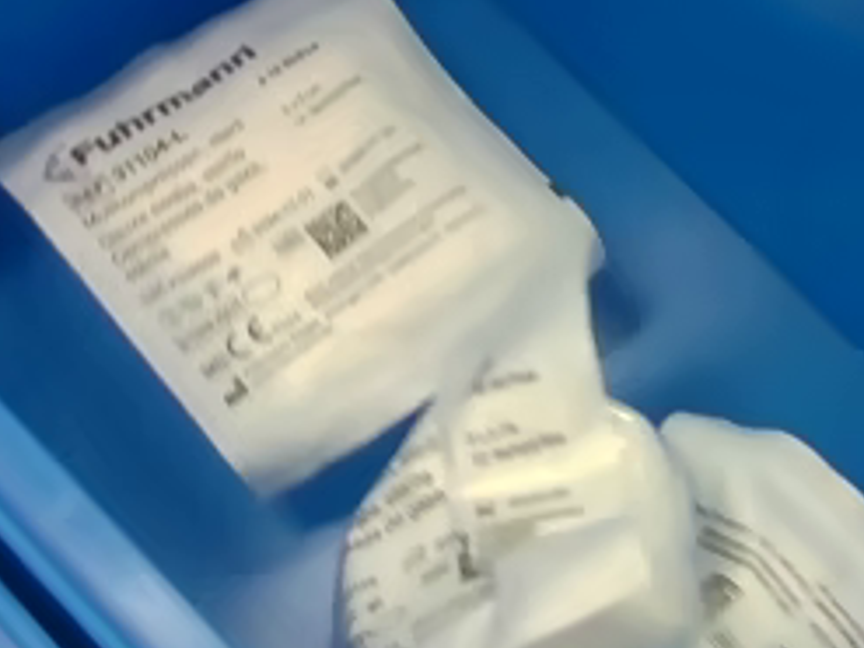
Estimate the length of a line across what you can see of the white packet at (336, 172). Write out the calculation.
True size ≈ 7.0 cm
Edge pixels: (132, 338), (451, 80)
Size in pixels = √((451 - 132)² + (338 - 80)²) = 410 px
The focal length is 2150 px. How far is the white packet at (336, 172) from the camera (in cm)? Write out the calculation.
Distance from the camera = focal length · true size / size in pixels = 2150 · 7.0 / 410 = 36.7 cm
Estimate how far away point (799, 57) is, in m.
0.333
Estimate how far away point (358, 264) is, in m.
0.357
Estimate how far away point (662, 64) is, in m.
0.372
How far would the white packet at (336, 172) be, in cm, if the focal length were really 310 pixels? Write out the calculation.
Distance from the camera = focal length · true size / size in pixels = 310 · 7.0 / 410 = 5.3 cm
